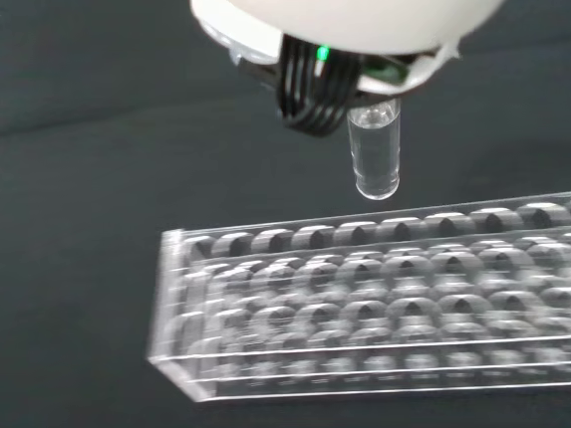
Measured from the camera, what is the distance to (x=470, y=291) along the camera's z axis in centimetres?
37.4

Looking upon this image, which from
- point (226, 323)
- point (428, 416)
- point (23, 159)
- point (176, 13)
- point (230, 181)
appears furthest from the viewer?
point (176, 13)

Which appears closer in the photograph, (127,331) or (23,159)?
(127,331)

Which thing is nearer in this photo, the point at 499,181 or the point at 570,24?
the point at 499,181

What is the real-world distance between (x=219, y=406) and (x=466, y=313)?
0.159m

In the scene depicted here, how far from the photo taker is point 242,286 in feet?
1.331

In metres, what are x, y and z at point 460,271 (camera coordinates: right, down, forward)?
(0.110, 0.036, 0.383)

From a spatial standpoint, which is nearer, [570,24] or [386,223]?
[386,223]

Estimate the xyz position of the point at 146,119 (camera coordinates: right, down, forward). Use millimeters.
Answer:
(-119, -81, 522)

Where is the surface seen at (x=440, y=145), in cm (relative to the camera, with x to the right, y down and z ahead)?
(11.3, -5.0, 44.3)

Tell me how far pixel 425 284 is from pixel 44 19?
48.9cm

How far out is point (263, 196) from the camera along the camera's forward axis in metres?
0.451

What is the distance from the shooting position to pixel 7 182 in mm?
514

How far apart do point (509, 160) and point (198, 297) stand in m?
0.232

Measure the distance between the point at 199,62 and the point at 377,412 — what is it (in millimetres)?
346

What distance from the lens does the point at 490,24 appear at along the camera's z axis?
501mm

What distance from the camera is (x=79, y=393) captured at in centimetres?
39.4

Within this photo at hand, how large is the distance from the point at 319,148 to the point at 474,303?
0.546 ft

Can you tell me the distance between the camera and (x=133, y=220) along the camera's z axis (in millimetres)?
464

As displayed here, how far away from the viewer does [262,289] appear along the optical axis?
40.4 cm

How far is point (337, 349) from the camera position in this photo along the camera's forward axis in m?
0.369

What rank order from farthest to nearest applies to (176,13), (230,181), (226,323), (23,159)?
(176,13)
(23,159)
(230,181)
(226,323)

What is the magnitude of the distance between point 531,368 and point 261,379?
0.155m
